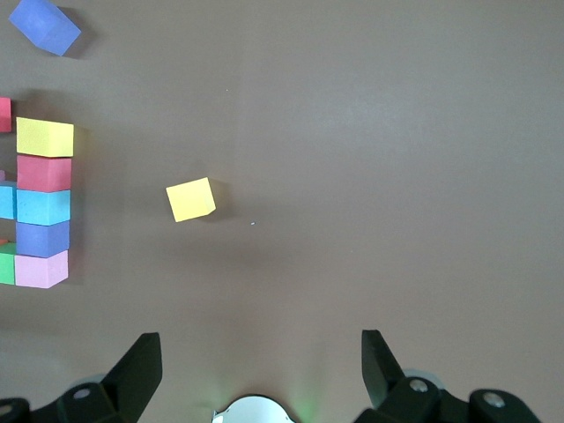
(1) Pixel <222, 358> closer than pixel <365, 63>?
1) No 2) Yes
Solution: 1)
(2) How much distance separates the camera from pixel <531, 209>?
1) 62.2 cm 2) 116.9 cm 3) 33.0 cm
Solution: 1)
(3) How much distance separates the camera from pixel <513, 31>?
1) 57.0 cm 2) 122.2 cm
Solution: 1)
